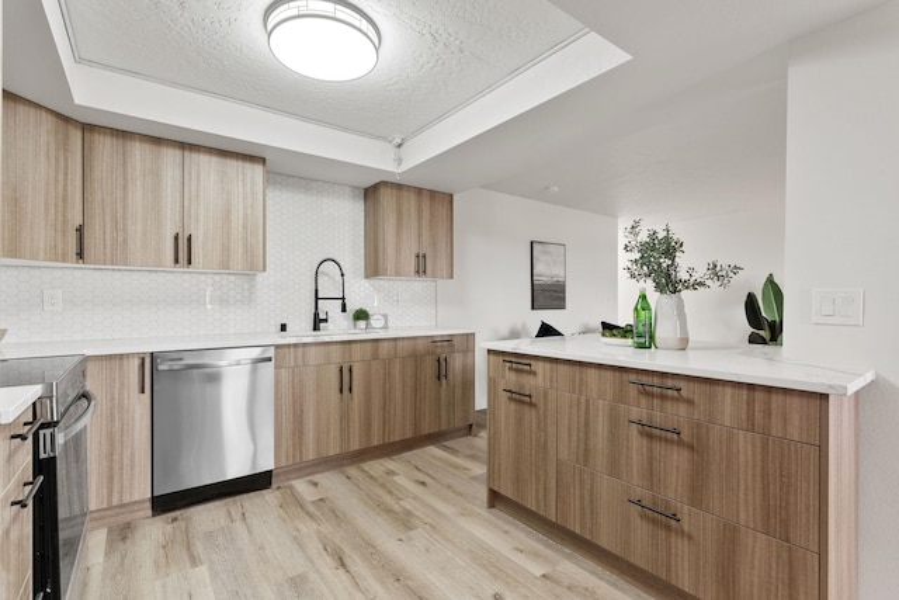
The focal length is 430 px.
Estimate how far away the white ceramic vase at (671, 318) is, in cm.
209.0
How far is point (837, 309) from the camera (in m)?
1.643
